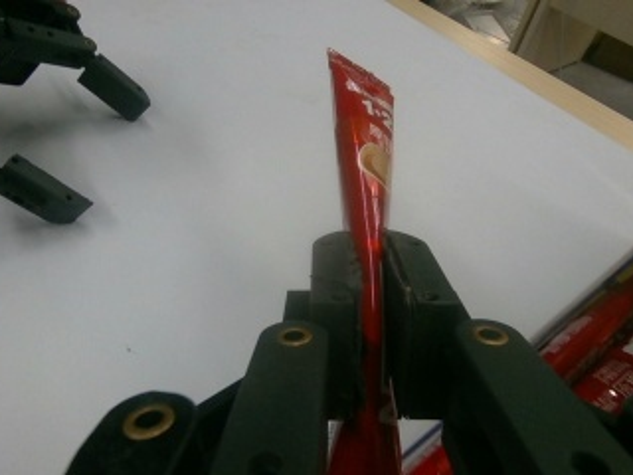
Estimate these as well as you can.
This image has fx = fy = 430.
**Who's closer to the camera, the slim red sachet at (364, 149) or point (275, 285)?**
The slim red sachet at (364, 149)

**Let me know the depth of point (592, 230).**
10.5 in

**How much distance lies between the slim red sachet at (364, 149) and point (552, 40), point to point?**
80.0 in

